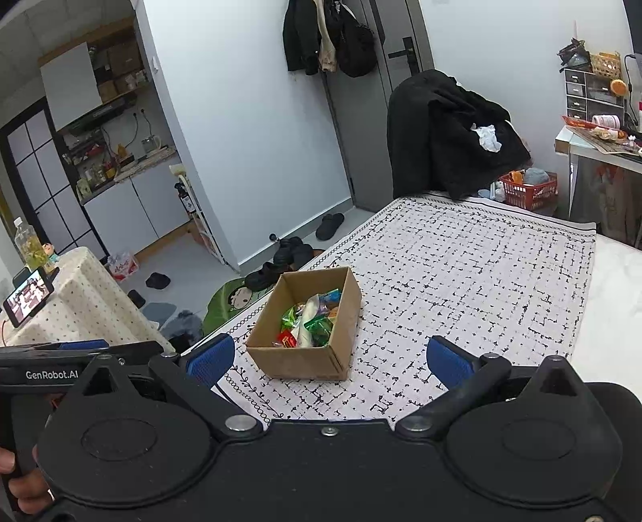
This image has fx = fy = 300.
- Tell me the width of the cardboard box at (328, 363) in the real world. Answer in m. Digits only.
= 0.182
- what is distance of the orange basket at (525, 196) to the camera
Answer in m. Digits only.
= 0.712
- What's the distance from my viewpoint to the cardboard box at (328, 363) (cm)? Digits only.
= 45.1
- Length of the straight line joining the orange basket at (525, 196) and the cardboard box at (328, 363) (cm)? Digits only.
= 71.1
